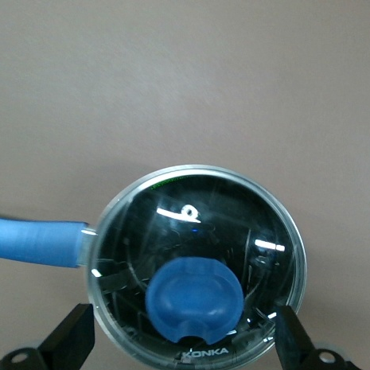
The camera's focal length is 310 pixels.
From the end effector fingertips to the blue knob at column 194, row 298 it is 0.8 in.
